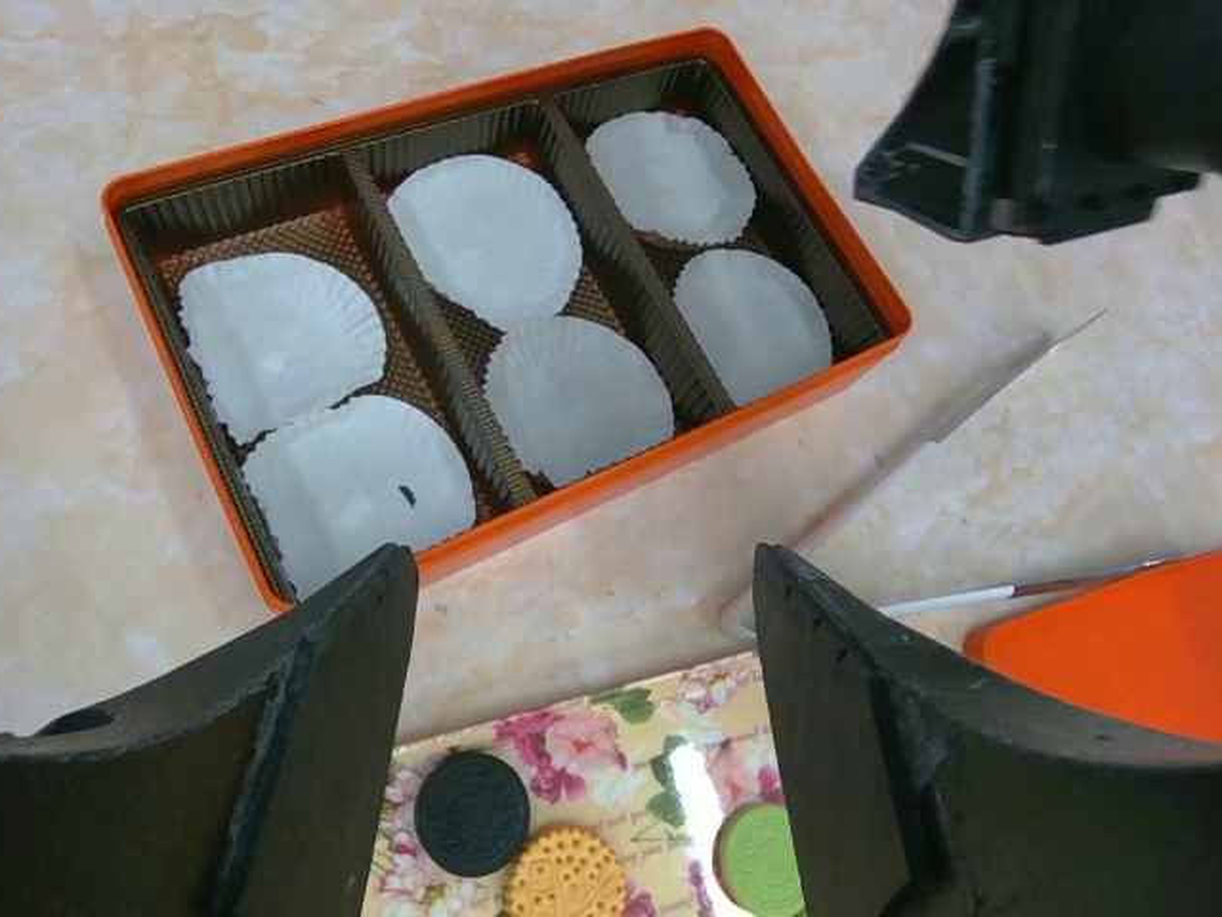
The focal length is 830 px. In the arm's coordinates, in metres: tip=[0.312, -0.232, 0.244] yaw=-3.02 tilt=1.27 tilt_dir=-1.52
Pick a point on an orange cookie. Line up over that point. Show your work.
Orange cookie: at (571, 864)
Spot straight below the gripper: (466, 703)
Offset right in the picture: about 0.044 m
Offset up in the picture: about -0.062 m
Picture right, in the arm's axes = (cos(yaw), sin(yaw)) = (cos(-3.02), sin(-3.02)) = (-0.993, -0.121)
Picture up, in the arm's axes = (-sin(yaw), cos(yaw)) = (0.121, -0.993)
Move = offset right * picture right + offset up * picture up = 0.044 * (-0.993, -0.121) + (-0.062) * (0.121, -0.993) = (-0.051, 0.056) m
Goal = tip + move = (0.312, -0.232) + (-0.051, 0.056) = (0.261, -0.176) m
Distance to move = sqrt((-0.051)^2 + 0.056^2) = 0.076 m
Already lined up (within 0.02 m)? 0.076 >= 0.02, so no
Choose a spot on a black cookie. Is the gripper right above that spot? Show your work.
Black cookie: at (470, 812)
Spot straight below the gripper: (466, 703)
Offset right in the picture: about 0.003 m
Offset up in the picture: about -0.043 m
Picture right, in the arm's axes = (cos(yaw), sin(yaw)) = (cos(-3.02), sin(-3.02)) = (-0.993, -0.121)
Picture up, in the arm's axes = (-sin(yaw), cos(yaw)) = (0.121, -0.993)
Move = offset right * picture right + offset up * picture up = 0.003 * (-0.993, -0.121) + (-0.043) * (0.121, -0.993) = (-0.008, 0.042) m
Goal = tip + move = (0.312, -0.232) + (-0.008, 0.042) = (0.304, -0.190) m
Distance to move = sqrt((-0.008)^2 + 0.042^2) = 0.043 m
Lined up (within 0.02 m)? 0.043 >= 0.02, so no
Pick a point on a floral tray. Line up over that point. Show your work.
Floral tray: at (644, 759)
Spot straight below the gripper: (466, 703)
Offset right in the picture: about 0.077 m
Offset up in the picture: about -0.021 m
Picture right, in the arm's axes = (cos(yaw), sin(yaw)) = (cos(-3.02), sin(-3.02)) = (-0.993, -0.121)
Picture up, in the arm's axes = (-sin(yaw), cos(yaw)) = (0.121, -0.993)
Move = offset right * picture right + offset up * picture up = 0.077 * (-0.993, -0.121) + (-0.021) * (0.121, -0.993) = (-0.079, 0.012) m
Goal = tip + move = (0.312, -0.232) + (-0.079, 0.012) = (0.233, -0.220) m
Distance to move = sqrt((-0.079)^2 + 0.012^2) = 0.080 m
Already lined up (within 0.02 m)? 0.080 >= 0.02, so no
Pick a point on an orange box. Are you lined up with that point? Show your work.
Orange box: at (285, 191)
Spot straight below the gripper: (466, 703)
Offset right in the picture: about -0.102 m
Offset up in the picture: about 0.227 m
Picture right, in the arm's axes = (cos(yaw), sin(yaw)) = (cos(-3.02), sin(-3.02)) = (-0.993, -0.121)
Picture up, in the arm's axes = (-sin(yaw), cos(yaw)) = (0.121, -0.993)
Move = offset right * picture right + offset up * picture up = -0.102 * (-0.993, -0.121) + 0.227 * (0.121, -0.993) = (0.129, -0.213) m
Goal = tip + move = (0.312, -0.232) + (0.129, -0.213) = (0.441, -0.445) m
Distance to move = sqrt(0.129^2 + (-0.213)^2) = 0.249 m
Lined up (within 0.02 m)? 0.249 >= 0.02, so no
